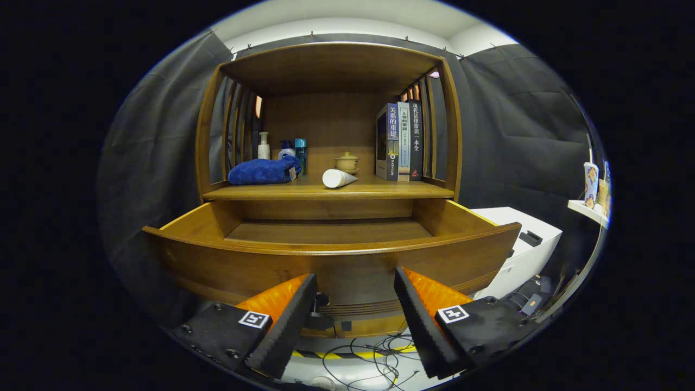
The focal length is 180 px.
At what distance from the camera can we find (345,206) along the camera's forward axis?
48.1 centimetres

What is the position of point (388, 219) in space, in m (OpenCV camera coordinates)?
(0.103, 0.052, 0.491)

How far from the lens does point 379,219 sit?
19.56 inches

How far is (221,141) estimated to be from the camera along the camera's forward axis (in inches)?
35.27

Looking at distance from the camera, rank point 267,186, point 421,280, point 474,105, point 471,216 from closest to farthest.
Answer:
point 421,280, point 471,216, point 267,186, point 474,105

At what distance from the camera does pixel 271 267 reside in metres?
0.134

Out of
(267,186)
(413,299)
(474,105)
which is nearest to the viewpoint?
(413,299)

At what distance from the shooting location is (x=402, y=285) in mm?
114

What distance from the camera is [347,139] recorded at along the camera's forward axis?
631mm

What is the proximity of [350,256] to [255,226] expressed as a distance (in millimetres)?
395

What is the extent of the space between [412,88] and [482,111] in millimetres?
837

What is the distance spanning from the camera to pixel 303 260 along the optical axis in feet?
0.437

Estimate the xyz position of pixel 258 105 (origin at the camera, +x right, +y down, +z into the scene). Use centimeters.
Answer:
(-35.2, -42.0, 50.3)

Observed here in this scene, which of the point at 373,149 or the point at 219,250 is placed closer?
the point at 219,250

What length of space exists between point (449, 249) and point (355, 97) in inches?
26.88

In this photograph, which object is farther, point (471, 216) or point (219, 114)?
point (219, 114)

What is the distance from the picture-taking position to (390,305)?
0.511 feet

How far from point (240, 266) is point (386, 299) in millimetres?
148

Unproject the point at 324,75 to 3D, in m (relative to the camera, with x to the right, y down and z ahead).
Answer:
(-0.084, -0.458, 0.414)

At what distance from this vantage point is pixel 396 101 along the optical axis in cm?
59.0

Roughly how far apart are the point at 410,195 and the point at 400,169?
6.57 inches

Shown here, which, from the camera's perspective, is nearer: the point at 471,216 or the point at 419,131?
the point at 471,216

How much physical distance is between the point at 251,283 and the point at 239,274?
0.052ft
